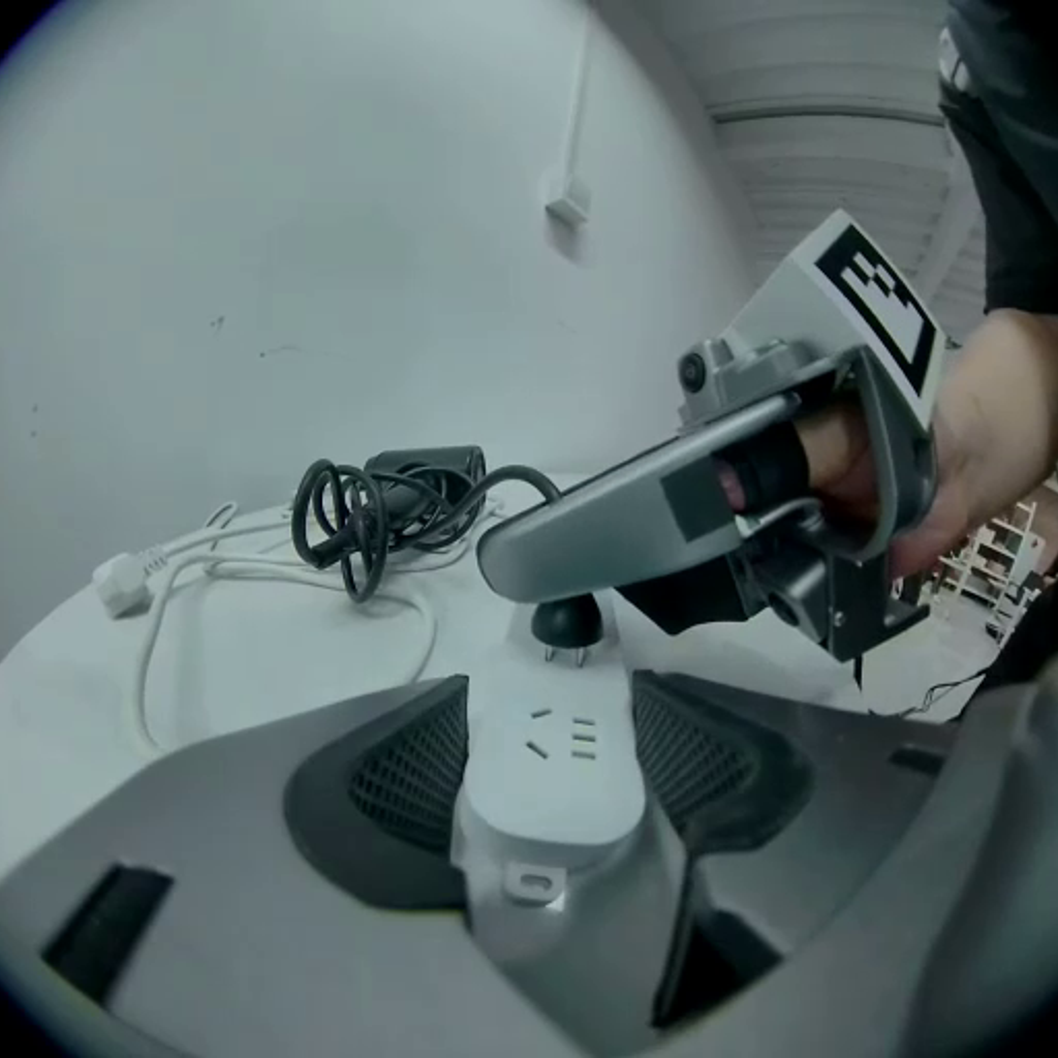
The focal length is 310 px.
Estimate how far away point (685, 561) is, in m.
0.092
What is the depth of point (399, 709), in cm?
5.4
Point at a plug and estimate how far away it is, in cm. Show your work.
Pixel: (567, 616)
Opposite edges: (537, 640), (602, 626)
Apparent span = √((602 − 537)² + (640 − 626)²) = 66 px
Real span ≈ 2.6 cm
Depth = focal length × real span ÷ apparent span = 310 × 2.6 ÷ 66 = 12.2 cm
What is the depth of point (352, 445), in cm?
38.8
